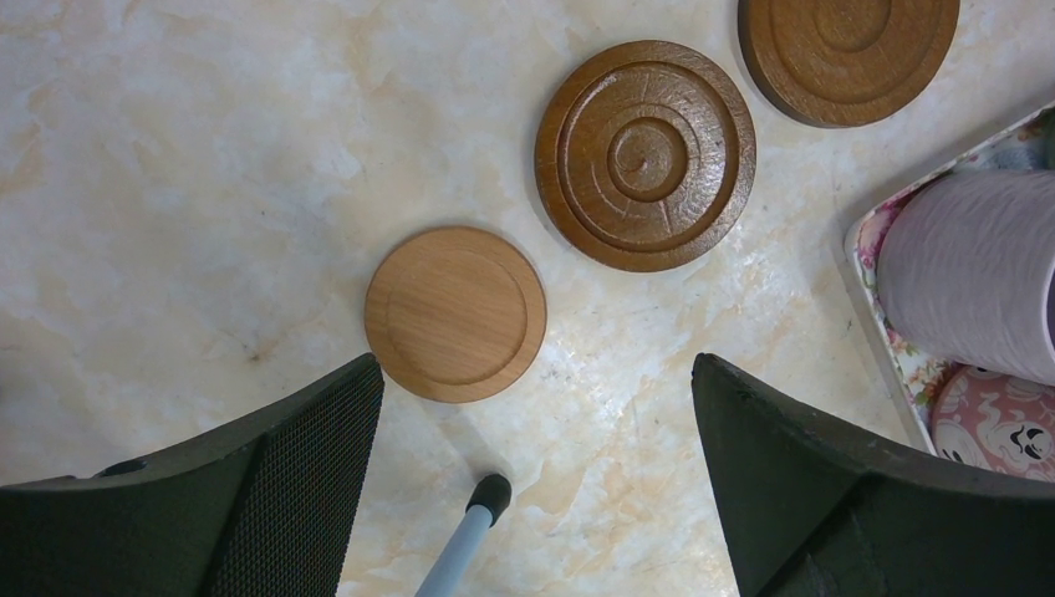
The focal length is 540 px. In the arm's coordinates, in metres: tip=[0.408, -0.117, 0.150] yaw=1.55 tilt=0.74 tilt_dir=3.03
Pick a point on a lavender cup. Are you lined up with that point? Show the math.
Lavender cup: pixel (964, 270)
Going straight down, the gripper lands at: (515, 305)
Offset right in the image: about 0.202 m
Offset up in the image: about 0.021 m
Image right, in the arm's axes = (cos(yaw), sin(yaw)) = (cos(1.55), sin(1.55)) = (0.021, 1.000)
Image up, in the arm's axes = (-sin(yaw), cos(yaw)) = (-1.000, 0.021)
Move = offset right * image right + offset up * image up = 0.202 * (0.021, 1.000) + 0.021 * (-1.000, 0.021) = (-0.017, 0.202) m
New position = tip + move = (0.408, -0.117) + (-0.017, 0.202) = (0.391, 0.085) m
Distance to move = sqrt((-0.017)^2 + 0.202^2) = 0.203 m
Lined up (within 0.02 m)? 0.203 >= 0.02, so no
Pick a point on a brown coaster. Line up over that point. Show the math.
Brown coaster: pixel (455, 299)
Going straight down, the gripper lands at: (515, 305)
Offset right in the image: about -0.029 m
Offset up in the image: about 0.003 m
Image right, in the arm's axes = (cos(yaw), sin(yaw)) = (cos(1.55), sin(1.55)) = (0.021, 1.000)
Image up, in the arm's axes = (-sin(yaw), cos(yaw)) = (-1.000, 0.021)
Move = offset right * image right + offset up * image up = -0.029 * (0.021, 1.000) + 0.003 * (-1.000, 0.021) = (-0.004, -0.029) m
New position = tip + move = (0.408, -0.117) + (-0.004, -0.029) = (0.404, -0.146) m
Distance to move = sqrt((-0.004)^2 + (-0.029)^2) = 0.029 m
Lined up before the move (within 0.02 m)? 0.029 >= 0.02, so no
